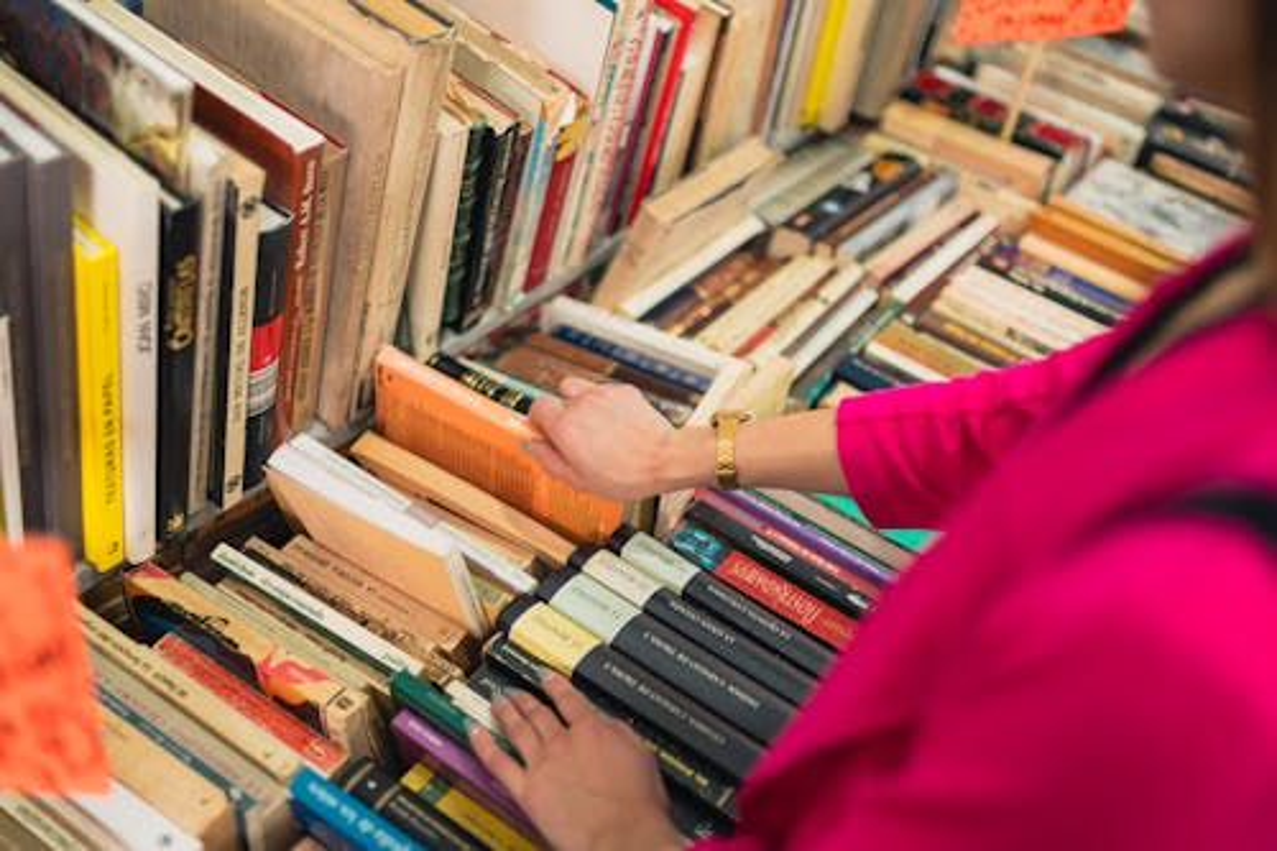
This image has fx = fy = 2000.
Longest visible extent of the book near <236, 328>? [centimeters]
20.9 centimeters
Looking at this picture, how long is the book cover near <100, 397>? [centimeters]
19.9 centimeters
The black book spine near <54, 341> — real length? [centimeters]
21.5 centimeters
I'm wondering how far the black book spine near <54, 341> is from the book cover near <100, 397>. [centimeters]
5.5 centimeters
